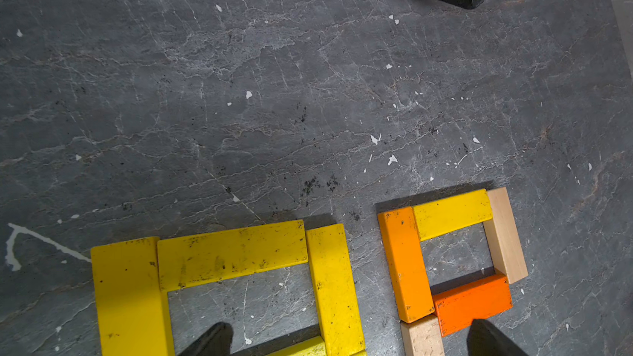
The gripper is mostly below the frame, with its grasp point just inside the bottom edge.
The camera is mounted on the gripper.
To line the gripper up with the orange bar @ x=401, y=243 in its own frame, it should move 0.04 metres right and 0.04 metres down.
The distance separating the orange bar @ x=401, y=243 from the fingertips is 0.13 metres.
